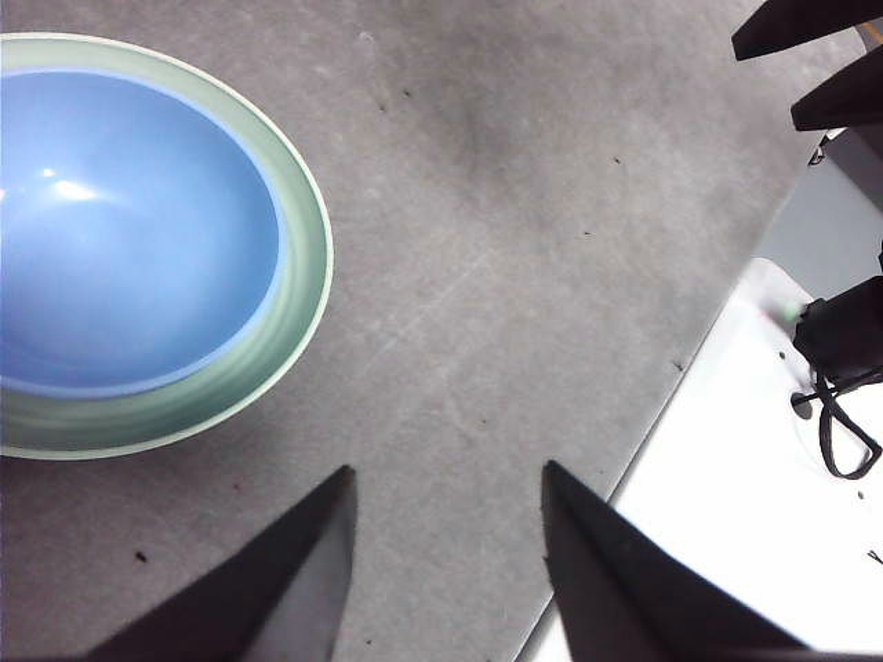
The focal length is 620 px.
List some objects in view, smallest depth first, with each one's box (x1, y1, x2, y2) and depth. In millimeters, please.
green plate: [0, 33, 333, 459]; 214 mm
blue bowl: [0, 69, 284, 399]; 284 mm

